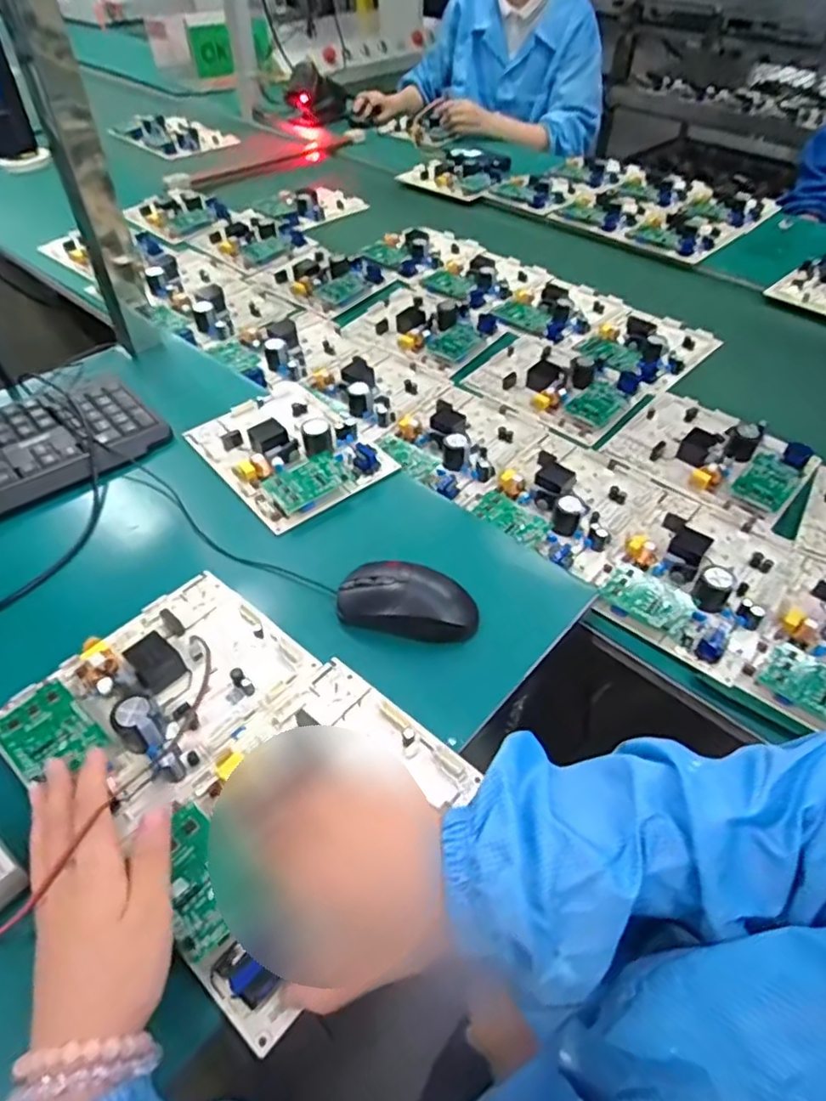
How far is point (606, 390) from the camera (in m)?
0.798
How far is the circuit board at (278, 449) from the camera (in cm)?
64.1
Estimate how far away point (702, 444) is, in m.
0.663
